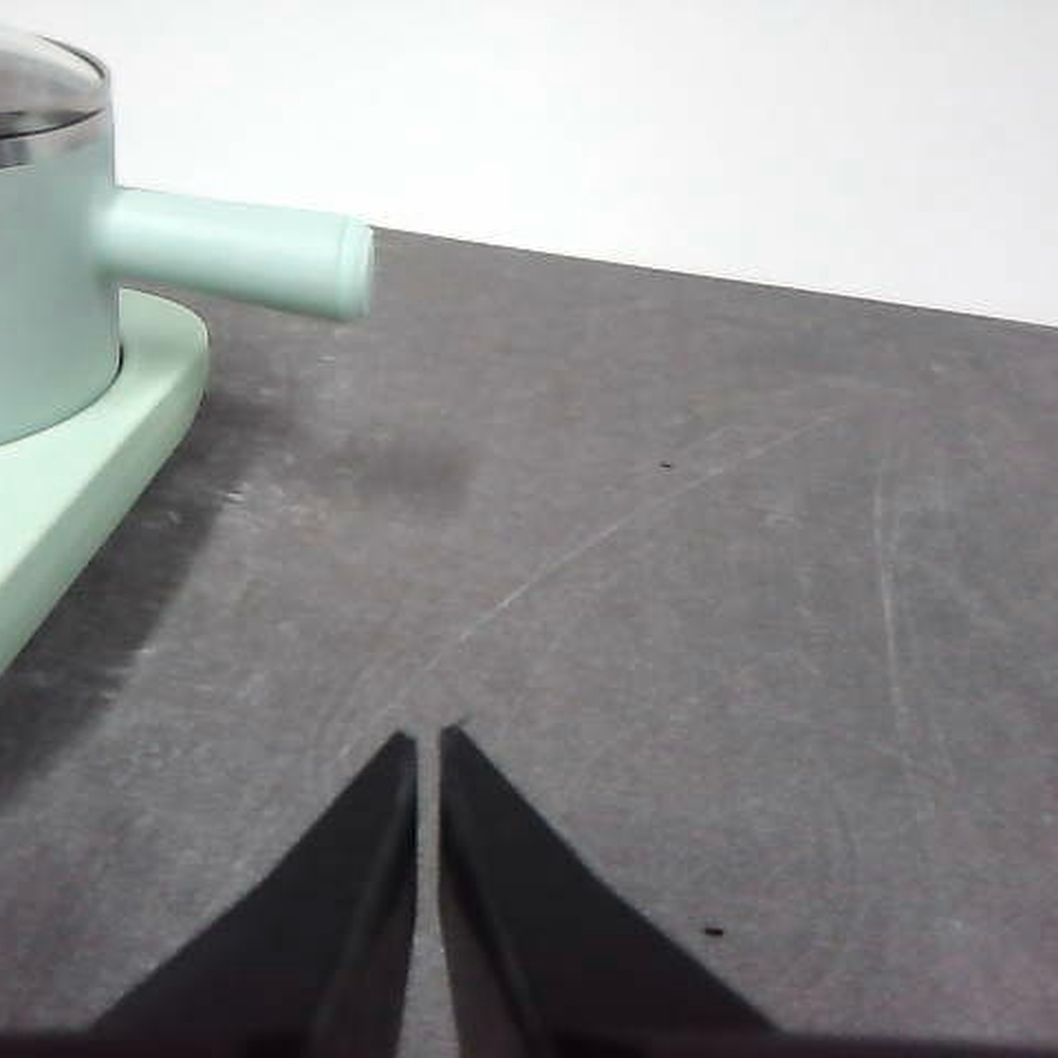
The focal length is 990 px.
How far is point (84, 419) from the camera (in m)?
0.313
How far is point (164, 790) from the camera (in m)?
0.264
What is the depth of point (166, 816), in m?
0.257
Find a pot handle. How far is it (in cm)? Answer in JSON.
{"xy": [281, 258], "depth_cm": 29.2}
